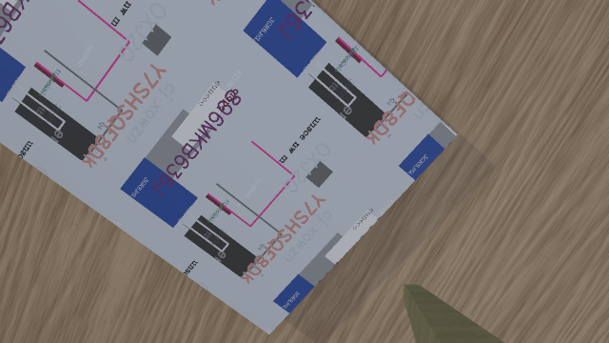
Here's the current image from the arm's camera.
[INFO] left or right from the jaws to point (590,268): right
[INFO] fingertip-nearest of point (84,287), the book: the book
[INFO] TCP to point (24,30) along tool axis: 4.4 in
